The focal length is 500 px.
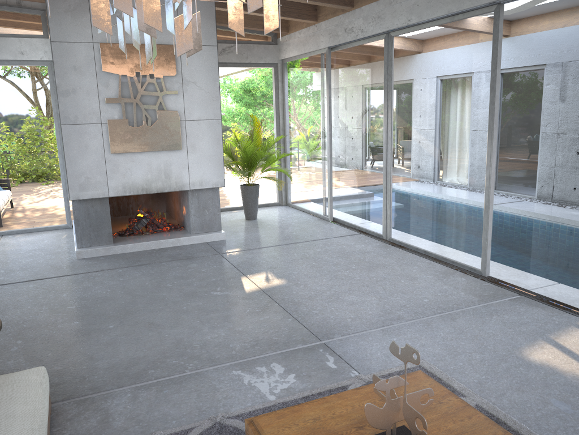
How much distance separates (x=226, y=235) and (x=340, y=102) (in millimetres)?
2682

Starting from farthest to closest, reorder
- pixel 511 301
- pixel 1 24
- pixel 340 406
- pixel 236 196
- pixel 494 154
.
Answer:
pixel 236 196 > pixel 1 24 > pixel 494 154 > pixel 511 301 > pixel 340 406

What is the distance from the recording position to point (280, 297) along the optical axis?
4929 millimetres

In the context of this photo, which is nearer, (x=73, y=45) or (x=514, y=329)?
(x=514, y=329)

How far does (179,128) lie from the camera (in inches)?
264

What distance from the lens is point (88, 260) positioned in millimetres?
6434

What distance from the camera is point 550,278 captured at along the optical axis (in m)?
5.43

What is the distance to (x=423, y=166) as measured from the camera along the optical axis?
608 cm

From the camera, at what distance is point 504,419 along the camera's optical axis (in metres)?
2.89

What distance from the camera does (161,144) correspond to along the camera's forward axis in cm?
664

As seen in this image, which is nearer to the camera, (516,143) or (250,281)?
(250,281)

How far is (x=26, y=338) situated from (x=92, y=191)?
2.64 meters

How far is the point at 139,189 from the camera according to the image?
6.66m

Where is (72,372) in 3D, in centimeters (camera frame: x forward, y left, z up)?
(359, 155, -111)

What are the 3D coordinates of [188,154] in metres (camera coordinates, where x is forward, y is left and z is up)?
(6.84, 1.39, 0.85)

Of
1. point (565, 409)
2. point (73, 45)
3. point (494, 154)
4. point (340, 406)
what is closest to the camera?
point (340, 406)

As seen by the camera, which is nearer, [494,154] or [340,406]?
[340,406]

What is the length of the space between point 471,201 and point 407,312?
1.66 meters

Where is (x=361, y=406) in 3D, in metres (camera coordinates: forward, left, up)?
(2.46, -0.35, -0.93)

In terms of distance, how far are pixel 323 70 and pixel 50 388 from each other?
612 cm

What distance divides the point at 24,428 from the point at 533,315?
3.90 m

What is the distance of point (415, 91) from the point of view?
6.06 m

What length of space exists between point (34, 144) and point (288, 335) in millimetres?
5994
